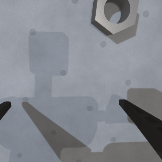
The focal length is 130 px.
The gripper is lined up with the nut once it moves 0.05 m to the right and 0.08 m up.
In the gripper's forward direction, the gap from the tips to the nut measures 0.01 m.
